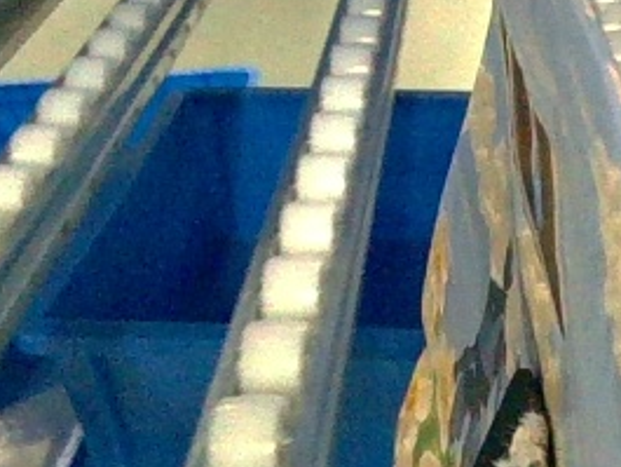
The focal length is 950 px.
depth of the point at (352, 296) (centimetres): 37.9
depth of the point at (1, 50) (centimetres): 60.9
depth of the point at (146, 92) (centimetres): 58.1
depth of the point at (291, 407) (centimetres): 32.2
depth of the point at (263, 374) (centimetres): 33.5
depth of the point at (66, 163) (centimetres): 49.8
